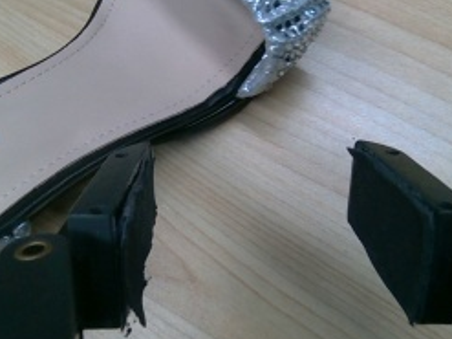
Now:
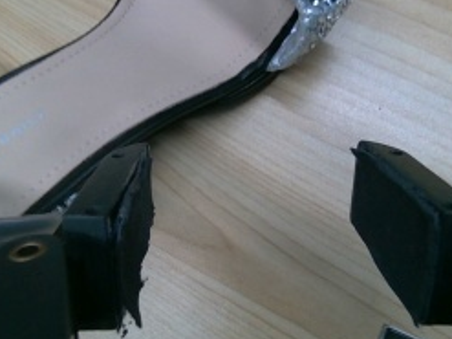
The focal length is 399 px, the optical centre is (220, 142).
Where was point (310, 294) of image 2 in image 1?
[274, 333]
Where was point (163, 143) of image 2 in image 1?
hidden
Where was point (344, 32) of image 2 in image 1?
[320, 58]
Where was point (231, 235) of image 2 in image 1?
[195, 267]
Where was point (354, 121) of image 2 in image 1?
[327, 151]
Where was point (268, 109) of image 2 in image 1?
[238, 136]
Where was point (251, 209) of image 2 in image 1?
[217, 241]
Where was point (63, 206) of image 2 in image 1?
[10, 235]
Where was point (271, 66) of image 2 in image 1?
[241, 93]
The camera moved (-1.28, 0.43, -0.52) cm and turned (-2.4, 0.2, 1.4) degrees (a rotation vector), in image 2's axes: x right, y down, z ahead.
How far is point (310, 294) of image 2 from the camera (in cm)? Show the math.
Same point in image 1: (274, 333)
Lens distortion: small
Without the rotation = (274, 333) rotated by (2.4, -0.2, -1.4) degrees = (276, 311)
Parallax in x = 276 - 310 = -34 px
Pixels from centre = 276 - 220 = 56 px
Depth = (focal length * move right - pixels from centre * move ahead) / parallax = (399 * (-1.28) - 56 * (-0.52)) / (-34) = (-510.72 - (-29.12)) / (-34) = -481.6 / (-34) = 14.2 cm
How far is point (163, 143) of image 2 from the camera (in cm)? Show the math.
Same point in image 1: hidden, so can't triangulate
Depth: about 16.4 cm
